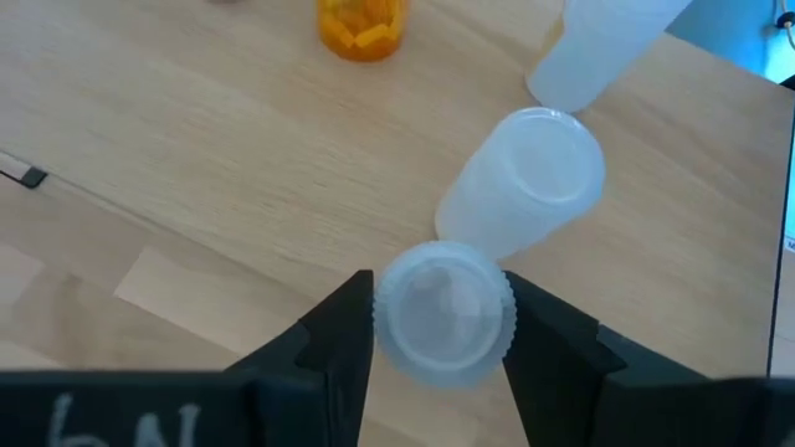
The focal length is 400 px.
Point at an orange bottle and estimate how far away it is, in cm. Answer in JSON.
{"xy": [359, 25], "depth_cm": 16.7}
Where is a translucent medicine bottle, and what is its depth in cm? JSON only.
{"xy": [441, 309], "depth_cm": 8.9}
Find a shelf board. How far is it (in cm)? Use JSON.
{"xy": [186, 148], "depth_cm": 15.3}
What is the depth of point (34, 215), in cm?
27.6
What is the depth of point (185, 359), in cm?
26.3
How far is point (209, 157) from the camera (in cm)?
15.3
